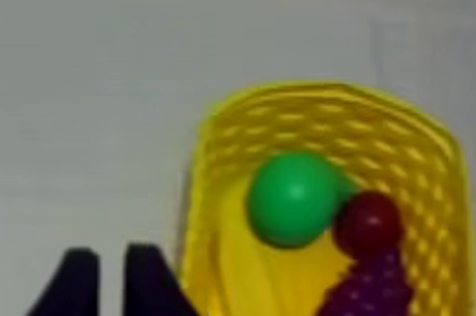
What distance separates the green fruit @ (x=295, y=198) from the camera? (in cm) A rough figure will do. 45 cm.
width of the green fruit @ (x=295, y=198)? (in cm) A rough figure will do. 6 cm.
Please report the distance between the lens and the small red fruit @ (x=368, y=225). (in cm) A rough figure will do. 45 cm.
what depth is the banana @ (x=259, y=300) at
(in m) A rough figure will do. 0.45 m.
